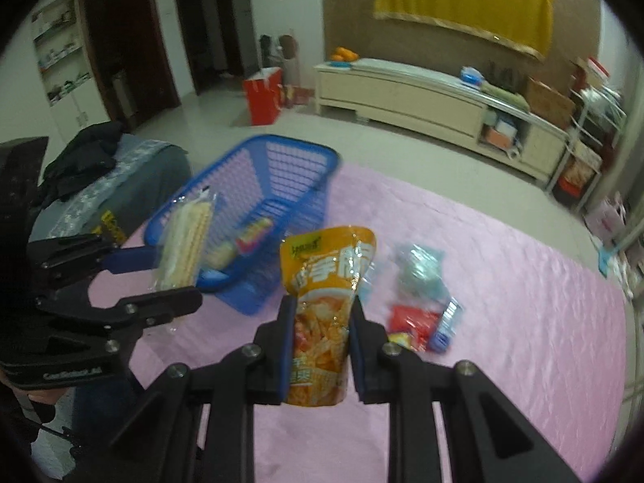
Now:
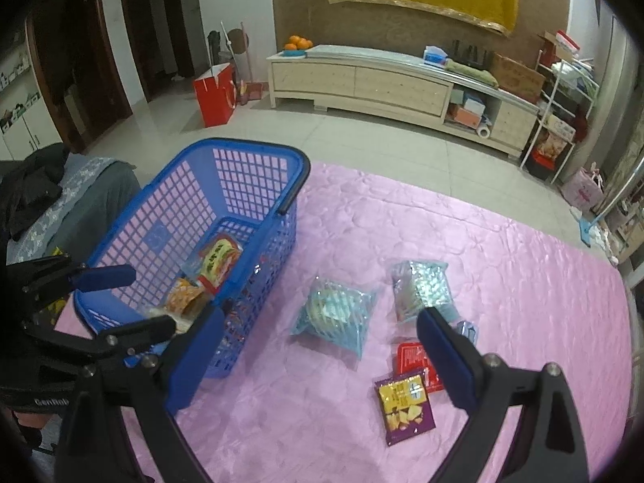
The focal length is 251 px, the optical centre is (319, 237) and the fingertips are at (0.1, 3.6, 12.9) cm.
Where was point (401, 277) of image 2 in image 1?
[404, 258]
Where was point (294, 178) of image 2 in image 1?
[327, 170]
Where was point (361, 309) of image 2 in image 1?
[368, 273]
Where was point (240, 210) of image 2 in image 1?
[281, 193]
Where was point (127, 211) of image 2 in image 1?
[187, 185]
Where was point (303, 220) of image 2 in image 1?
[333, 207]
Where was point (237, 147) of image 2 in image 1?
[286, 143]
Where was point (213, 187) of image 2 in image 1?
[263, 173]
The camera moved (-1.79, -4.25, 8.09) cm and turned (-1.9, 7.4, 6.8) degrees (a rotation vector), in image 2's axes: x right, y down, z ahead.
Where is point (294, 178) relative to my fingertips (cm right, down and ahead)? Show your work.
Match in image 1: (327, 170)
Lens distortion: too large to triangulate
Depth by eye ≈ 22.3 cm
Right of the camera ≈ -2.3 cm
Down from the camera ≈ -5.5 cm
From the fingertips = (right, down, depth) − fingertips = (-2.3, -5.5, 22.3) − (0.1, 3.6, 12.9) = (-2.4, -9.1, 9.4) cm
Would closing now pinch that exact spot? no
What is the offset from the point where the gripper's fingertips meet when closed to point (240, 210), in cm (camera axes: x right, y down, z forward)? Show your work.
Match in image 1: (281, 193)
Lens distortion: small
Corrected for the turn = (281, 193) rotated by (1.9, -7.4, -6.8) degrees = (241, 190)
Disparity in y = 190 − 210 = -20 px
Pixels from centre = 190 − 237 = -47 px
Depth = (focal length × move down − pixels from centre × move ahead) / disparity = (251 × (-4.25) − (-47) × 8.09) / (-20) = (-1066.75 − (-380.23)) / (-20) = -686.52 / (-20) = 34.3 cm
Right of the camera ≈ -11.2 cm
Down from the camera ≈ -3.9 cm
From the fingertips = (right, down, depth) − fingertips = (-11.2, -3.9, 34.3) − (0.1, 3.6, 12.9) = (-11.3, -7.5, 21.4) cm
Would closing now pinch that exact spot? no
